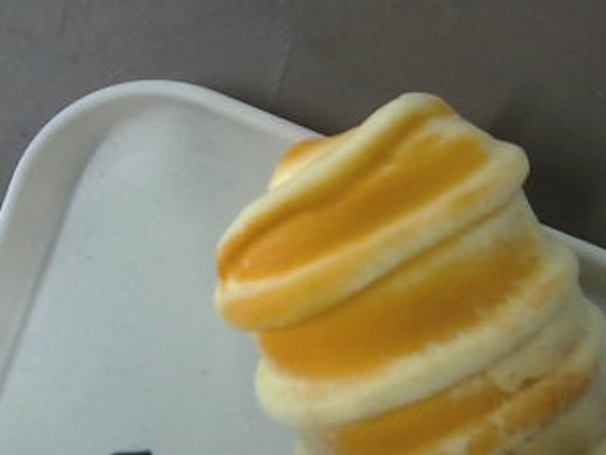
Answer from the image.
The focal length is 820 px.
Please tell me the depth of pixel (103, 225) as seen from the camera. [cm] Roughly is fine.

19

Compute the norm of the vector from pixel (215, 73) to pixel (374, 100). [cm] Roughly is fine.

4

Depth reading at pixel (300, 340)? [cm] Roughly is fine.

15

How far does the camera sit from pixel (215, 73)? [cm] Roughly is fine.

19

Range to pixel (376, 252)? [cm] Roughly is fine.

14

